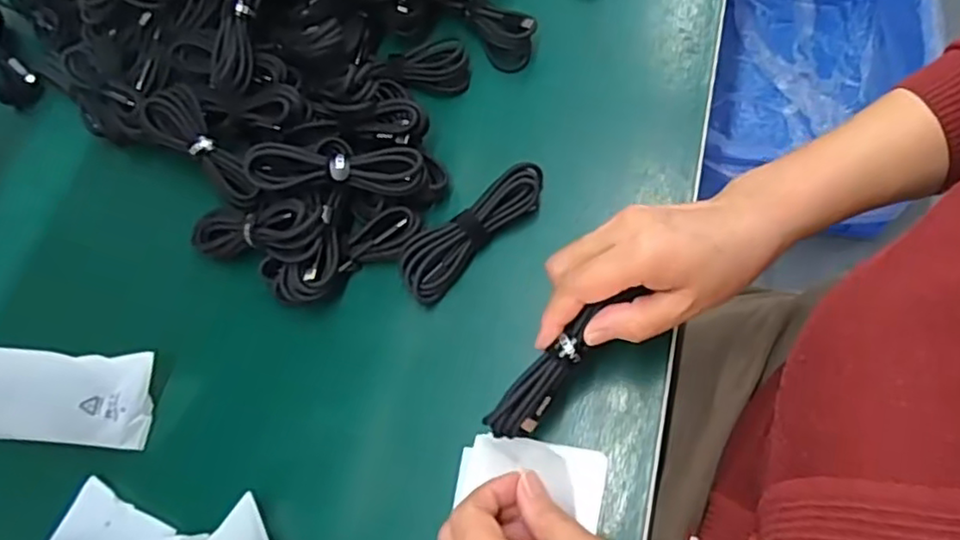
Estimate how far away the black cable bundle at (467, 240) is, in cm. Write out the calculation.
Opposite edges: (407, 289), (540, 169)
True size ≈ 11.9 cm
Size in pixels = sqrt((540 - 407)^2 + (289 - 169)^2) = 179 px
Focal length ≈ 650 px
Depth = focal length * true size / size in pixels = 650 * 11.9 / 179 = 43.2 cm
